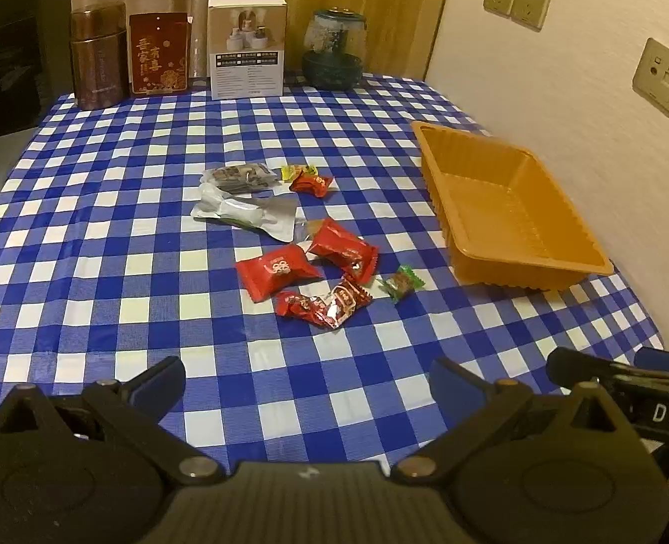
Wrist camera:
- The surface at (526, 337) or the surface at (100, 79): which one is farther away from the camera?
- The surface at (100, 79).
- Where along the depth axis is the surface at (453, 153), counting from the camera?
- 509 mm.
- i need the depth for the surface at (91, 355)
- 251 mm.
